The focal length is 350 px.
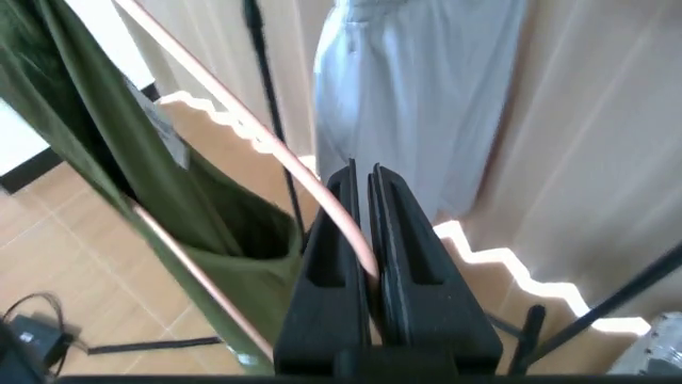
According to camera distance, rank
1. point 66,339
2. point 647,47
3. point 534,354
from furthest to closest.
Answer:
1. point 66,339
2. point 534,354
3. point 647,47

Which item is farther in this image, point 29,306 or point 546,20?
point 29,306

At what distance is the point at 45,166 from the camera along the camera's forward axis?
1700 mm

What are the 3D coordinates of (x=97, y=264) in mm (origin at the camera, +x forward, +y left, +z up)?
(1347, 945, -281)

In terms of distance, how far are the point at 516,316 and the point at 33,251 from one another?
1.836 metres

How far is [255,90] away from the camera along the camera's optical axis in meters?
1.099

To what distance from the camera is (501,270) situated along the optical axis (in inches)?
43.39

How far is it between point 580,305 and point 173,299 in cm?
131.4

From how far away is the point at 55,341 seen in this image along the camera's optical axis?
1.119 metres

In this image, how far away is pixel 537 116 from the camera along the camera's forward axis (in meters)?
0.654

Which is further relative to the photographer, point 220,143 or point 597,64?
point 220,143

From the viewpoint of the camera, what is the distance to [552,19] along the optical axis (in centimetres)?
51.4

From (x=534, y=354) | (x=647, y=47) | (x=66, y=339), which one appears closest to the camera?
(x=647, y=47)

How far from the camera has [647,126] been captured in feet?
1.866

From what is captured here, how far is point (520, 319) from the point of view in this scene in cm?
101.4

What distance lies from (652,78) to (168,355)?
1358mm

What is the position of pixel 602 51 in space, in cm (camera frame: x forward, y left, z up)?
(51.6, -39.6, 21.1)

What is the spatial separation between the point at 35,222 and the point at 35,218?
0.028 meters

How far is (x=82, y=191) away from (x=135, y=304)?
27.79 inches

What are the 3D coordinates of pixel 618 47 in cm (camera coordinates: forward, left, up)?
(50.1, -40.8, 21.1)

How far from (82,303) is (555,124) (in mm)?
1567

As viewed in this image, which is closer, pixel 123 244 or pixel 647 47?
pixel 647 47

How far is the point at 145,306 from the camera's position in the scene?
47.81 inches
